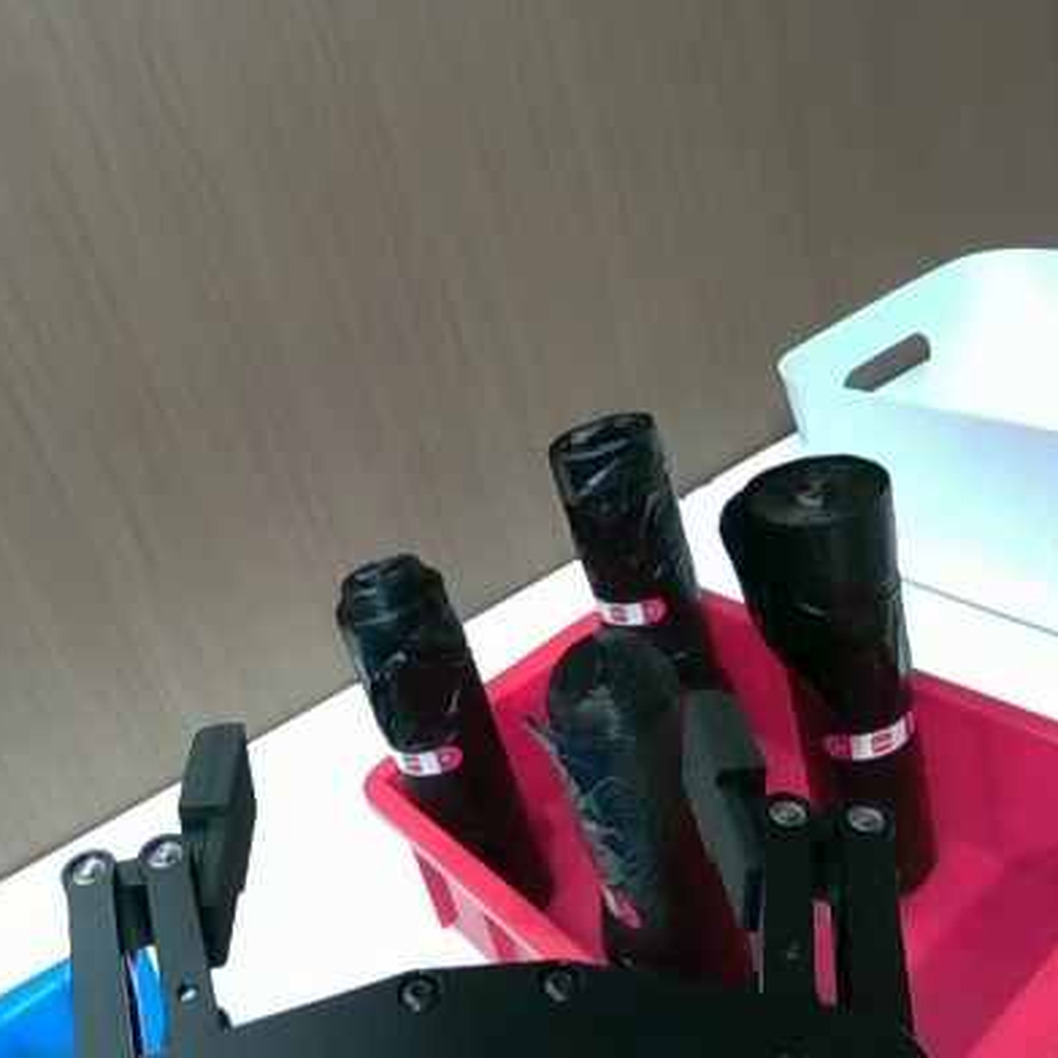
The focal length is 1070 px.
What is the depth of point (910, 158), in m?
0.75
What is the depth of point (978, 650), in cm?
49.6
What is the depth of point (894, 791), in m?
0.37
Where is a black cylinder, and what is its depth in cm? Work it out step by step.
Pixel: (399, 623)
Edge pixels: (392, 757), (494, 720)
Size in the image = sqrt((494 - 392)^2 + (757 - 720)^2) = 109 px
True size: about 4.1 cm
Distance from the camera = focal length * true size / size in the image = 1070 * 4.1 / 109 = 40.2 cm
